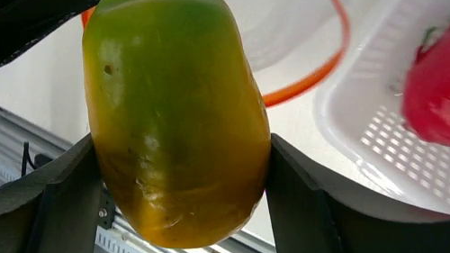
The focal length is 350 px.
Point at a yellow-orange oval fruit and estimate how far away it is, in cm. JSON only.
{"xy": [172, 99], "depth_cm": 10.3}
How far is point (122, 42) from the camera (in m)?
0.102
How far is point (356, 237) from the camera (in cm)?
6.3
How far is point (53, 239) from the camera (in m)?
0.084
